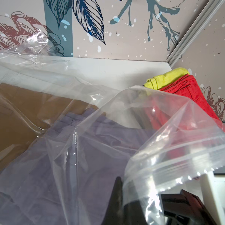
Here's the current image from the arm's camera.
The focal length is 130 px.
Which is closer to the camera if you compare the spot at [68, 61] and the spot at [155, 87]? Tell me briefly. Should be the spot at [155, 87].
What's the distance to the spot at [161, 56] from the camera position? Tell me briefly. I'd say 29 in.
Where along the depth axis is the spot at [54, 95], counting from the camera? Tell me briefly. 16 in from the camera.
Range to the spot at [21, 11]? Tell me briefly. It's roughly 16 in from the lens.
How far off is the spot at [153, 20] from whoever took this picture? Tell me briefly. Approximately 22 in.
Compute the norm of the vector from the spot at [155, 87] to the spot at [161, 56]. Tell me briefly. Around 18 in, point to point.
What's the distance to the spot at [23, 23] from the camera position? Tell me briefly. Estimated at 17 in.
